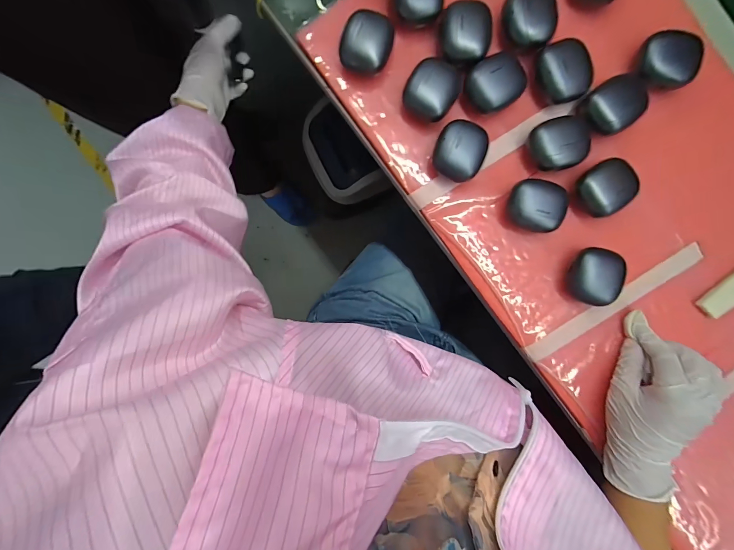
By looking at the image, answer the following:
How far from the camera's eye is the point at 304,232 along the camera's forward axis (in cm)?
106.2

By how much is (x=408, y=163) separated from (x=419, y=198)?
3.8cm

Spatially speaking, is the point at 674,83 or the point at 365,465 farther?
the point at 674,83

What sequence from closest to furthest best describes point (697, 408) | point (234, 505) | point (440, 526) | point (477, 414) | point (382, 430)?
point (234, 505)
point (382, 430)
point (440, 526)
point (477, 414)
point (697, 408)

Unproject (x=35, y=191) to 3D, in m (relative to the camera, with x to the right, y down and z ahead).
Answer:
(-1.523, -0.383, 1.471)

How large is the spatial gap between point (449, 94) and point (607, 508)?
0.36 m

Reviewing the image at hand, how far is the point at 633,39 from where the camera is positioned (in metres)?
0.32

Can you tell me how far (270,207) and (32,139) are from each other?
3.886 feet

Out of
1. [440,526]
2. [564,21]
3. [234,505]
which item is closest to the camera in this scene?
[234,505]

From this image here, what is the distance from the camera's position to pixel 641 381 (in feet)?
1.06

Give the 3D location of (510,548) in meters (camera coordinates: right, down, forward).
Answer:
(0.092, 0.176, 0.206)

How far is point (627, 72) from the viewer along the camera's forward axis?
1.044 ft

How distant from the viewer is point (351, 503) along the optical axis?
12.5cm

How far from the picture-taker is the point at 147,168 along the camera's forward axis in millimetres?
307

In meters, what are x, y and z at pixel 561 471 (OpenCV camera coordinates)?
(0.141, 0.143, 0.232)

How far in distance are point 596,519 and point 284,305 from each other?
985mm

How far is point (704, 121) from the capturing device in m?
0.34

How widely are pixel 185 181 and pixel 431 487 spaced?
1.080ft

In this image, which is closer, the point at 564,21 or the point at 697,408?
the point at 697,408

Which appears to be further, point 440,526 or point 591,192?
point 591,192

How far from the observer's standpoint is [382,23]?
30.8 cm

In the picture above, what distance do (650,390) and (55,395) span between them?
0.44m

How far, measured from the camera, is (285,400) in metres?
0.15
